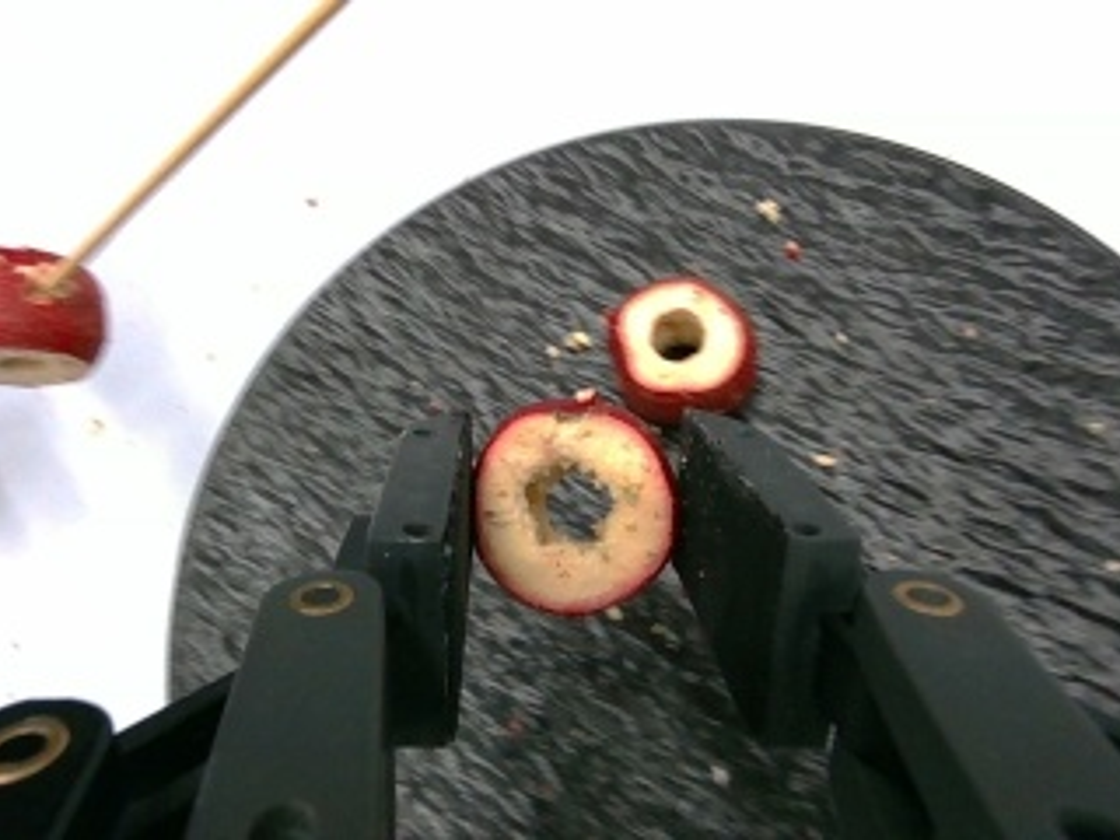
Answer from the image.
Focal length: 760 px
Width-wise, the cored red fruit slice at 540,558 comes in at 2.2 cm.
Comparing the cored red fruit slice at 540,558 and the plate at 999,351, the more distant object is the plate.
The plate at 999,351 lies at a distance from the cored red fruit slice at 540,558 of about 11.4 cm.
